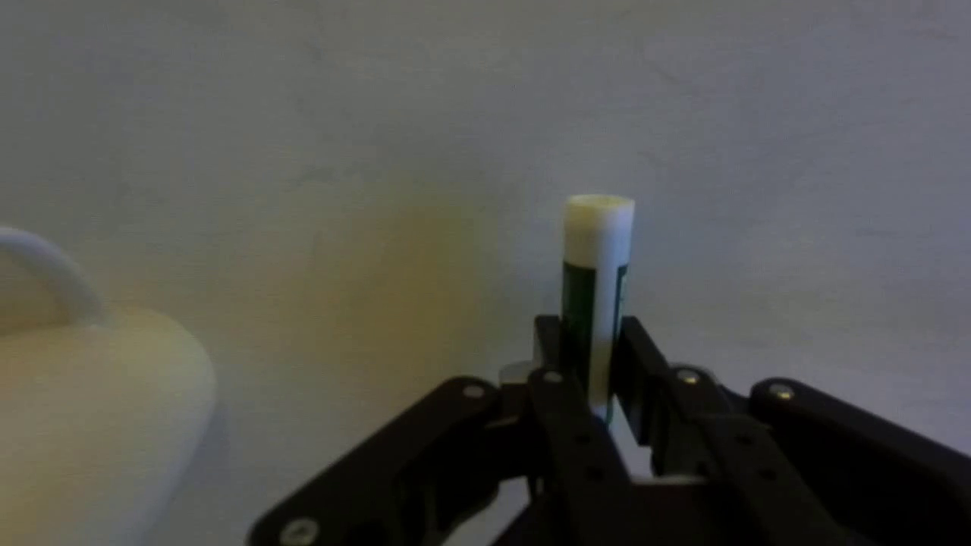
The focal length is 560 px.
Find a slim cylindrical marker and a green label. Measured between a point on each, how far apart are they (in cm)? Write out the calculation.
Slim cylindrical marker: at (598, 213), depth ≈ 14.3 cm
Green label: at (578, 275), depth ≈ 14.8 cm
Offset in the image plane ≈ 1.7 cm
Depth offset = 14.8 − 14.3 = 0.5 cm
Distance = √(offset in the image plane² + depth offset²) = √(1.7² + 0.5²) = 1.8 cm
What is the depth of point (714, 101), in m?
0.164
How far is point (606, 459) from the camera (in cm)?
9.2
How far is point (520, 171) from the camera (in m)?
0.172
